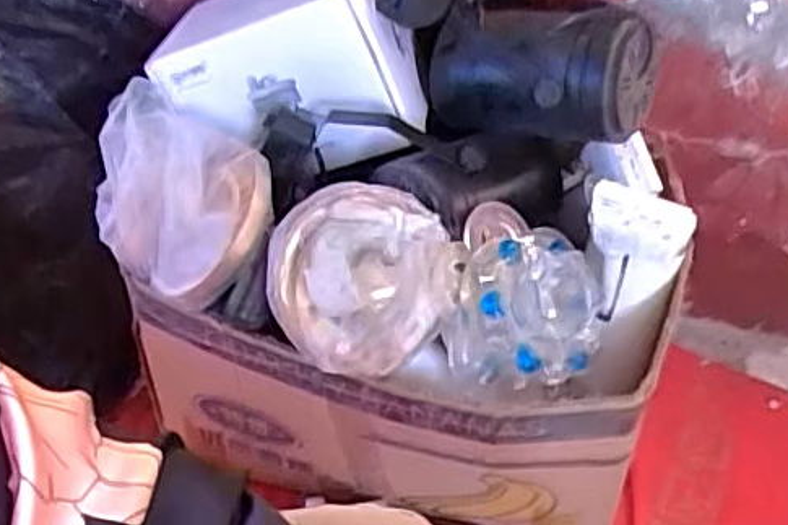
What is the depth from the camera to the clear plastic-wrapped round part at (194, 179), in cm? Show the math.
Edge pixels: (98, 137), (263, 244)
Real size parallel to the image plane ≈ 15.2 cm
Size in pixels = √((263 − 98)² + (244 − 137)²) = 197 px
Focal length ≈ 910 px
Distance = focal length × real size ÷ size in pixels = 910 × 15.2 ÷ 197 = 70.2 cm
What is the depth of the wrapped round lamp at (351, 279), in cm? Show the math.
Edge pixels: (359, 182), (359, 376)
Real size parallel to the image plane ≈ 14.4 cm
Size in pixels = 376 − 182 = 194 px
Distance = focal length × real size ÷ size in pixels = 910 × 14.4 ÷ 194 = 67.5 cm
